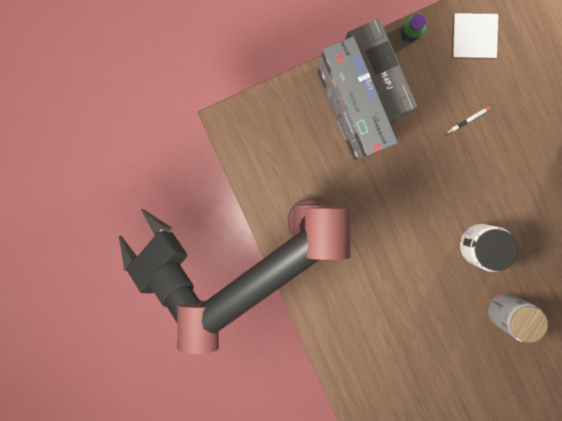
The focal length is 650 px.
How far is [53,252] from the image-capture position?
6.696 ft

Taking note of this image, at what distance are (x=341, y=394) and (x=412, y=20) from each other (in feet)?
2.589

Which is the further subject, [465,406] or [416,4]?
[416,4]

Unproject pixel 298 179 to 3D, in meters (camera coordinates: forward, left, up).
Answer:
(1.387, -0.038, 0.067)

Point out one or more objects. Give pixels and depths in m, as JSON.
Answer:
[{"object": "box", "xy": [354, 99], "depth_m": 1.121}, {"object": "pencil", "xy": [469, 119], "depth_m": 1.369}, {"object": "bottle", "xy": [412, 29], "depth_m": 1.280}, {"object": "tile", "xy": [475, 35], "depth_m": 1.367}]

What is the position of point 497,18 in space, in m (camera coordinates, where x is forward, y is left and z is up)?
(1.365, -0.453, 0.403)

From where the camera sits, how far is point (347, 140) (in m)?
1.327

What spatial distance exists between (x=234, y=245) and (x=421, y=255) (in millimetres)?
782

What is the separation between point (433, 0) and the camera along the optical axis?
199.4cm

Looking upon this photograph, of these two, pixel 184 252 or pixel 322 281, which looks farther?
pixel 322 281

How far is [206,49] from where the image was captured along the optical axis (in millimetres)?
2010

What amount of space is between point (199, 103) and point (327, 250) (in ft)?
3.716

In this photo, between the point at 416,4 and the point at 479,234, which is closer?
the point at 479,234

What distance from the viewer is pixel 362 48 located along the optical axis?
116.5cm

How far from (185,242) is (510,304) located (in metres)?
1.061

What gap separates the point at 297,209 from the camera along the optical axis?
1187 mm

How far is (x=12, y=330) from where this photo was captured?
205.2 centimetres

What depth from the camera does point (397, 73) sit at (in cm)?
116.5
